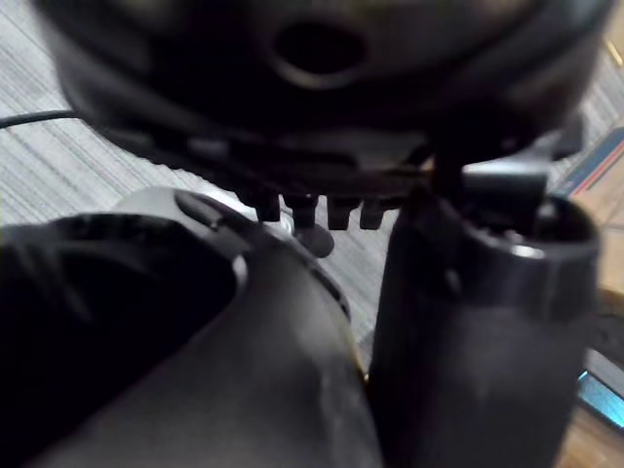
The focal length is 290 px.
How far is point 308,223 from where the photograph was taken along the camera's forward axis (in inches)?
5.82

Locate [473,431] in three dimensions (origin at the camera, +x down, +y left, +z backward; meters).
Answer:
(0.027, -0.023, -0.046)

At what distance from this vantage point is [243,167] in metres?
0.063

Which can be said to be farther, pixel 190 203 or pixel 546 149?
pixel 190 203

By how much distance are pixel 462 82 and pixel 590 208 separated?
689 mm

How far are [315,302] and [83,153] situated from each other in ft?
2.589

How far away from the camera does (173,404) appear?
48 mm

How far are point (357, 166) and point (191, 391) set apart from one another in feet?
0.173

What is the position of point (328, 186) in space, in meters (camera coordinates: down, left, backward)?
(-0.017, -0.001, -0.076)

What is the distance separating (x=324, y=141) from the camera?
2.15 inches

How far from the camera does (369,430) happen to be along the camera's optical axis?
2.47 inches

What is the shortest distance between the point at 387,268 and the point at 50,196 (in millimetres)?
852

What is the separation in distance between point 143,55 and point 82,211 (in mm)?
804

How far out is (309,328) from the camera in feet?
0.249

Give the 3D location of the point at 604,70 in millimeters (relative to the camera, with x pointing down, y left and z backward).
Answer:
(-419, -637, -656)

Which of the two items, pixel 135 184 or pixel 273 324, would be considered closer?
pixel 273 324

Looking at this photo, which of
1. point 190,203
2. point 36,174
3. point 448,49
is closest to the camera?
point 448,49

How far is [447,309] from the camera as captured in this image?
48 mm

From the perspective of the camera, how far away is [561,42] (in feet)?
0.127

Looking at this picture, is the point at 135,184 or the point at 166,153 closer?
the point at 166,153

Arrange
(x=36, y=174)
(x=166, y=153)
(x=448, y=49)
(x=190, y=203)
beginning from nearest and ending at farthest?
1. (x=448, y=49)
2. (x=166, y=153)
3. (x=190, y=203)
4. (x=36, y=174)

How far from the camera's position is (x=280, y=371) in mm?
62

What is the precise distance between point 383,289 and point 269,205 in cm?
5.7
